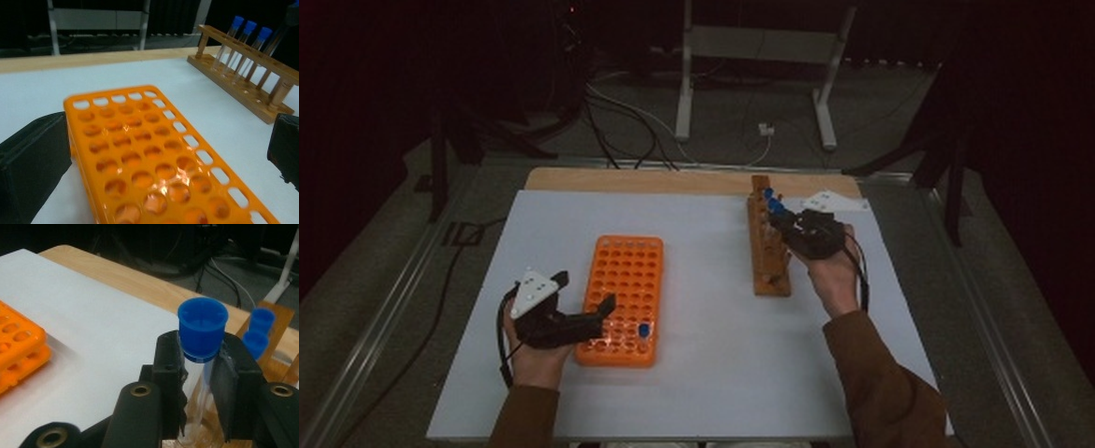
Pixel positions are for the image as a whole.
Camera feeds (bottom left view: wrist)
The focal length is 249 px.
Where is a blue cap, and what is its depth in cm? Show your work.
Pixel: (202, 325)
Endpoints: (203, 297), (203, 362)
Apparent span = 362 - 297 = 65 px
Actual span ≈ 2.0 cm
Distance from the camera = focal length * actual span / apparent span = 249 * 2.0 / 65 = 7.7 cm
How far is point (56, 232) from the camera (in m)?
1.290
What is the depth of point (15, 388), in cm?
27.4
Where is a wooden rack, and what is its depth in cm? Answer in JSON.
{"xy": [273, 368], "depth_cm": 28.0}
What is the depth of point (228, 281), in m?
1.656
